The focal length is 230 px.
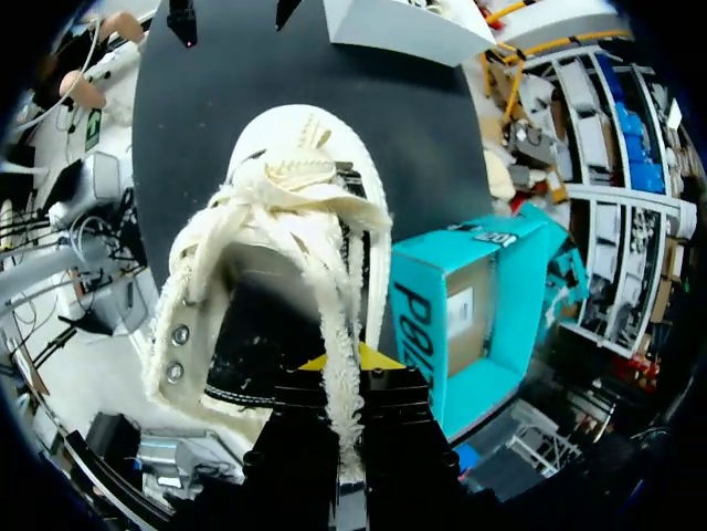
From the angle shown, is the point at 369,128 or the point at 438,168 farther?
the point at 438,168

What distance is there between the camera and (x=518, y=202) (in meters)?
1.36

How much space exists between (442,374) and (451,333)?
21.6cm

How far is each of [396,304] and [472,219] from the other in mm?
243

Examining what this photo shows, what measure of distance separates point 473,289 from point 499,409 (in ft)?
3.66

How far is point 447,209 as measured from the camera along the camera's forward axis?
41.8 cm

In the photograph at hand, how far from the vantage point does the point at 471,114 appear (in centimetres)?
39.9

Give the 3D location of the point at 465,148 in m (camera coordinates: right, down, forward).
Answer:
(0.234, -0.237, 0.408)

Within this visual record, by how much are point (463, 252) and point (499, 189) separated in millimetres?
1232

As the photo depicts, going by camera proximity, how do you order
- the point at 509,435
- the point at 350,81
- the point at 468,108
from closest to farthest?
the point at 350,81 < the point at 468,108 < the point at 509,435

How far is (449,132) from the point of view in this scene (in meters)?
0.39

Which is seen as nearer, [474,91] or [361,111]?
[361,111]

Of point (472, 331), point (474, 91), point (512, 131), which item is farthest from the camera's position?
point (474, 91)

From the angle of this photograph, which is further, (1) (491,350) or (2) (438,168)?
(1) (491,350)

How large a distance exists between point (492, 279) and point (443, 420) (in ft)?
1.13

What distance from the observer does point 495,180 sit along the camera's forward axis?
1.16 m

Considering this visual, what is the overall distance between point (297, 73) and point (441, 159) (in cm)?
30.1

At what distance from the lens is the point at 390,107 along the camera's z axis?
0.34 m

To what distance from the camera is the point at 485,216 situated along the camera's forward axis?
44.2cm

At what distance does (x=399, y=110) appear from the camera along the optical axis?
0.35 m

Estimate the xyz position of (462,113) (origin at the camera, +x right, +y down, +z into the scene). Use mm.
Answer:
(235, -321, 391)

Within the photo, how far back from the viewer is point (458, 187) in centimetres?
41.8

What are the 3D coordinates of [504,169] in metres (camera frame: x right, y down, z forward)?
(0.932, -0.572, 1.147)
